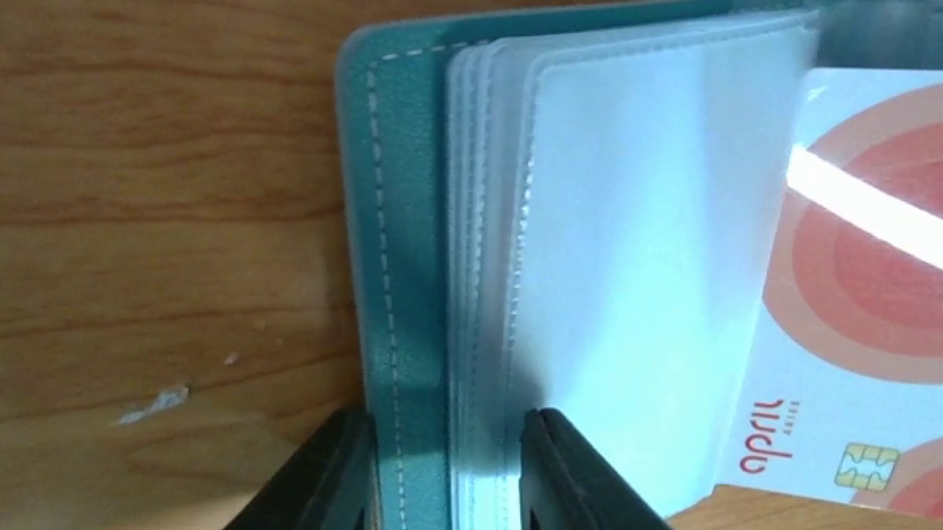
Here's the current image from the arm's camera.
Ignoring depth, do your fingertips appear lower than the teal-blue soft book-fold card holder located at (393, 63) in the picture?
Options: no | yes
yes
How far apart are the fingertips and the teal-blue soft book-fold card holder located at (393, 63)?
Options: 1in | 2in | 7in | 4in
2in
